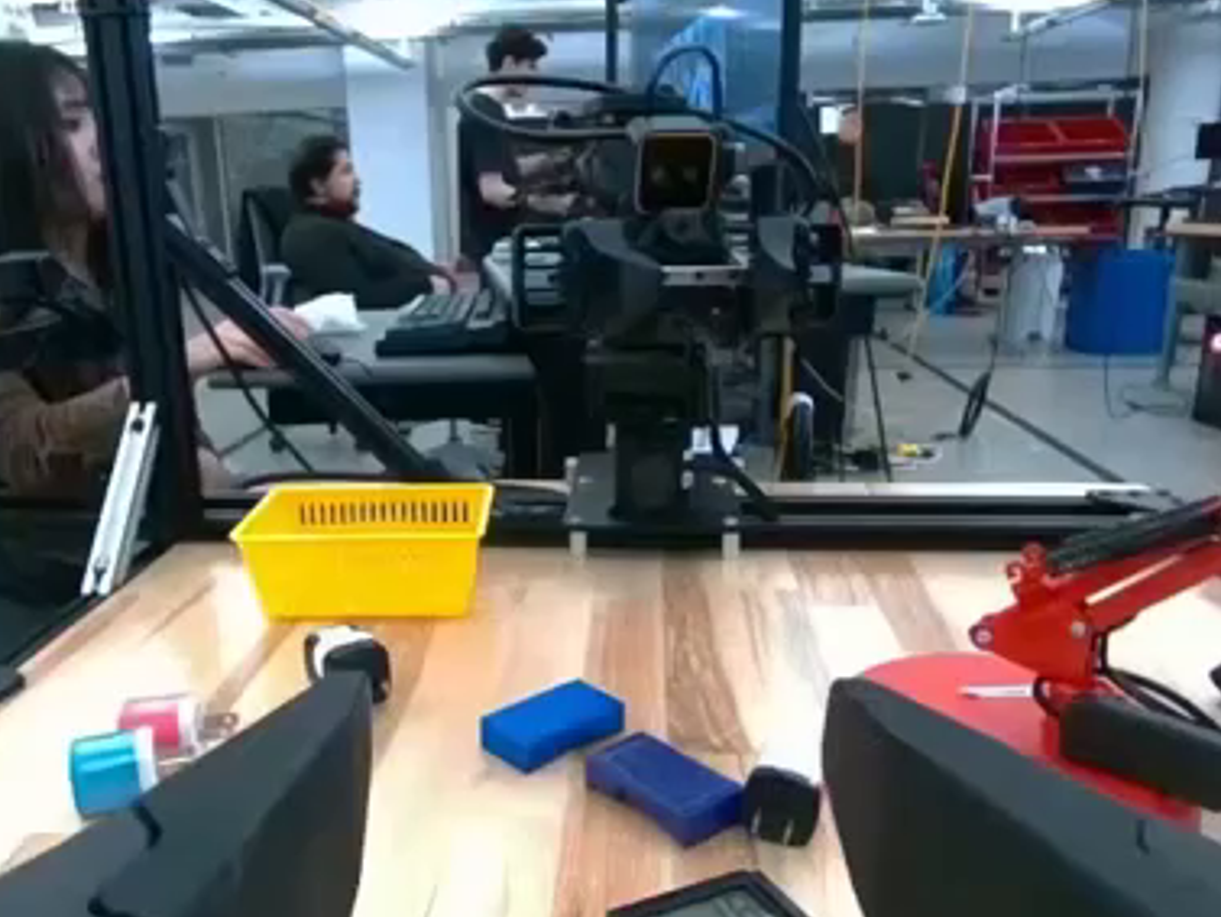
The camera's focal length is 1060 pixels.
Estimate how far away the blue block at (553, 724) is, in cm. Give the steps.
Real size ~ 6.7 cm
Opposite edges: (488, 750), (618, 699)
Size in the image = sqrt((618 - 488)**2 + (750 - 699)**2) = 140 px
Distance = focal length * real size / size in the image = 1060 * 6.7 / 140 = 50.7 cm
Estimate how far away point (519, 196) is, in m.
0.62
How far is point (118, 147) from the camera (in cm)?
71.3
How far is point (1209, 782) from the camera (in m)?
0.38
